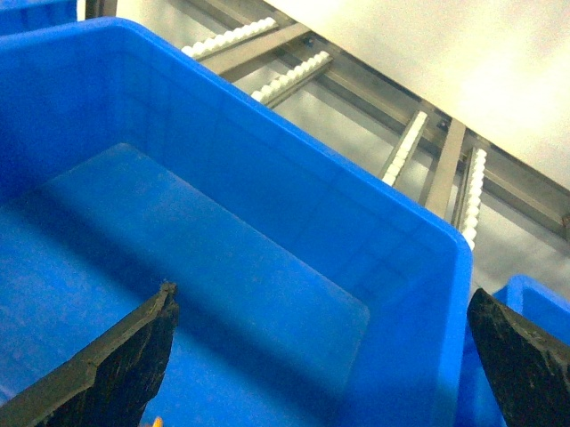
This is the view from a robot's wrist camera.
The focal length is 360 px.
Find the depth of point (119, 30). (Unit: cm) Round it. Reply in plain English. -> 36 centimeters.
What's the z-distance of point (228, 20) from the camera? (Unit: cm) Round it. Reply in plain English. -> Roughly 96 centimeters from the viewpoint.
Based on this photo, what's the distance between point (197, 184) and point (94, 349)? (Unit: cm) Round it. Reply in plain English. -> Roughly 39 centimeters in a straight line.
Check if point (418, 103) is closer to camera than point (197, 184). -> no
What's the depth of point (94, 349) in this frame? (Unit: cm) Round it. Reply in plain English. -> It's 7 centimeters away.
